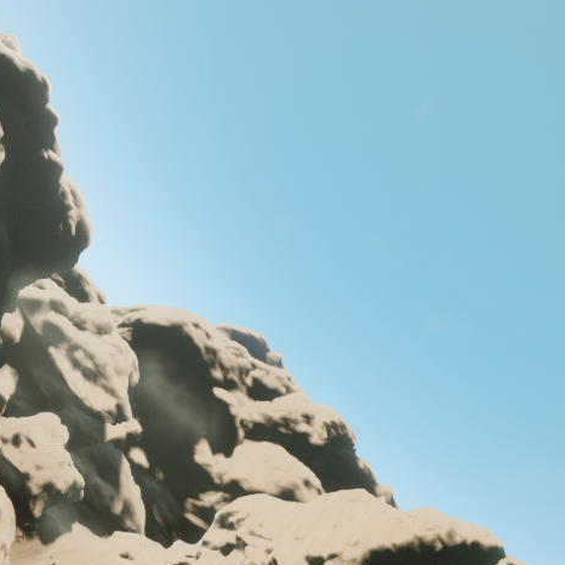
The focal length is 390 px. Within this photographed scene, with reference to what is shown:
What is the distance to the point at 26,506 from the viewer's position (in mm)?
45179

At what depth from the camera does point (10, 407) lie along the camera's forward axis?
66.8 meters

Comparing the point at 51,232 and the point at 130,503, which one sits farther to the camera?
the point at 130,503

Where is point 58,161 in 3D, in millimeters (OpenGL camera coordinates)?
(-34358, 18046, -58549)

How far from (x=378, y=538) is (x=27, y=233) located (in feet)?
198

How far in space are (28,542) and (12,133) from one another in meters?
51.3

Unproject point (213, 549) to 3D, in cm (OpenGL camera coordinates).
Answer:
(-1103, -4246, -5695)

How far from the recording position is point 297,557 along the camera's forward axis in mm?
45265

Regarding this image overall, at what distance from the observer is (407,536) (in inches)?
1628

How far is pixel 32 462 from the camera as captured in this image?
159 feet

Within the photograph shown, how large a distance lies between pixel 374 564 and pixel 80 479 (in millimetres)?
45176

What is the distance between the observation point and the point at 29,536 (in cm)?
4386

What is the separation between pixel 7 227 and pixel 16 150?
10268 millimetres

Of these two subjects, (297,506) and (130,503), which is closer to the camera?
(297,506)

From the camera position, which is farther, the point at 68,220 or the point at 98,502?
the point at 98,502

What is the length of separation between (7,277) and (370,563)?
5900 centimetres

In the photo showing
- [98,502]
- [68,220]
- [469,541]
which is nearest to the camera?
[469,541]

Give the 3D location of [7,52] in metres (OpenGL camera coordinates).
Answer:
(-32.93, 27.04, -46.52)

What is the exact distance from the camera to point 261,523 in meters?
55.8

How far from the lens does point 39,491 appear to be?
47080 mm

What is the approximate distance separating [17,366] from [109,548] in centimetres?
4191

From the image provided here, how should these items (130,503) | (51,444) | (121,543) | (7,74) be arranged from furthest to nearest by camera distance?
1. (130,503)
2. (51,444)
3. (121,543)
4. (7,74)

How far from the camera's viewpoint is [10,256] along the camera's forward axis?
172 feet
